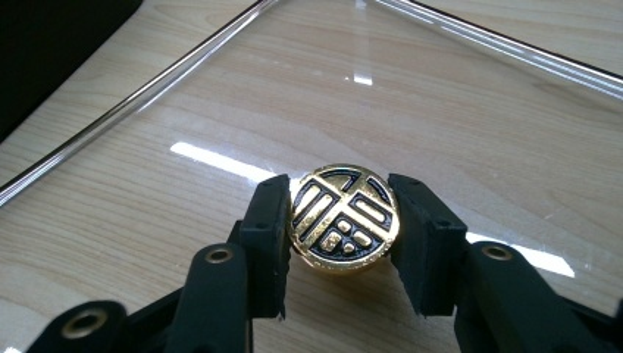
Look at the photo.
### How wide is the round black-and-gold disc at [344, 205], for grasping purposes (millimeters)? No need to be exact.
27

### Work out how far the round black-and-gold disc at [344, 205] is from the camera's viewpoint. (in millimeters) No need to be exact.
85

